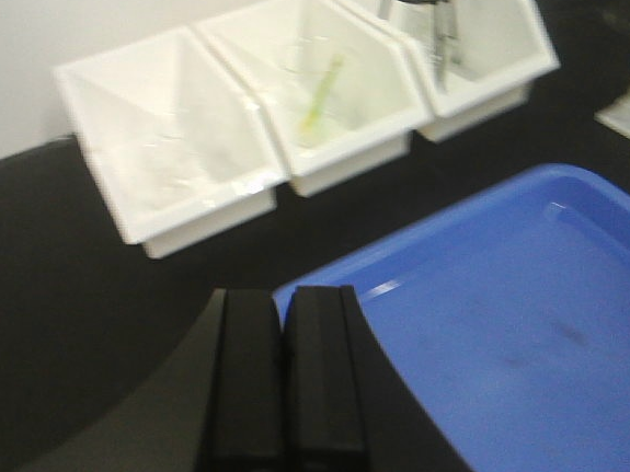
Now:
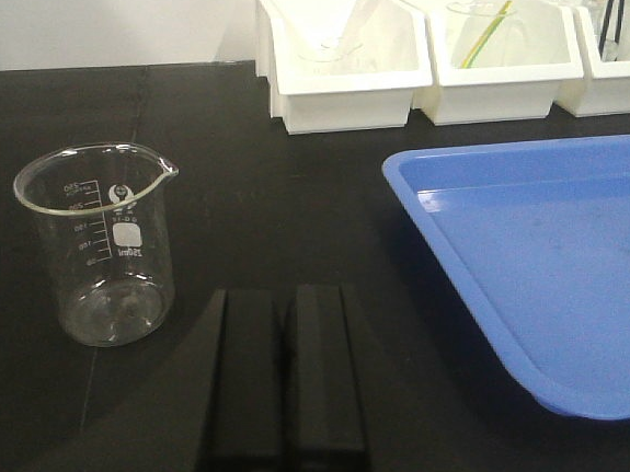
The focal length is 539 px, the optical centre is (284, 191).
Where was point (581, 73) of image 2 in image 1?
[425, 116]
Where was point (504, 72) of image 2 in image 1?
[353, 140]
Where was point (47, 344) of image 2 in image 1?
out of view
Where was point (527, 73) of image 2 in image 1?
[375, 134]
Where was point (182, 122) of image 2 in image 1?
[30, 272]
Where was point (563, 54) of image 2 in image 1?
[404, 98]
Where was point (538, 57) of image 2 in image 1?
[382, 97]
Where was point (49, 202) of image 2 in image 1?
out of view
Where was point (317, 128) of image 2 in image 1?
[181, 244]
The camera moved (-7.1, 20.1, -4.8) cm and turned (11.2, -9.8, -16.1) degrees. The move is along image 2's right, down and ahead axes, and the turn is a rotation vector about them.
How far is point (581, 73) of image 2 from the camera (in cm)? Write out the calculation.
Same point in image 1: (425, 116)
Lens distortion: small
Corrected for the turn = (425, 116) rotated by (-11.2, 9.8, 16.1) degrees = (530, 278)
Shift in y = 278 − 73 = 205 px
Pixels from centre = 278 − 191 = 87 px
Depth = (focal length × move down − pixels from centre × move ahead) ÷ shift = (539 × 20.1 − 87 × (-4.8)) ÷ 205 = (10833.9 − (-417.6)) ÷ 205 = 11251.5 ÷ 205 = 54.9 cm
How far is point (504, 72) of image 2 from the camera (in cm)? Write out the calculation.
Same point in image 1: (353, 140)
Lens distortion: small
Corrected for the turn = (353, 140) rotated by (-11.2, 9.8, 16.1) degrees = (446, 280)
Shift in y = 280 − 72 = 208 px
Pixels from centre = 280 − 191 = 89 px
Depth = (focal length × move down − pixels from centre × move ahead) ÷ shift = (539 × 20.1 − 89 × (-4.8)) ÷ 208 = (10833.9 − (-427.2)) ÷ 208 = 11261.1 ÷ 208 = 54.1 cm
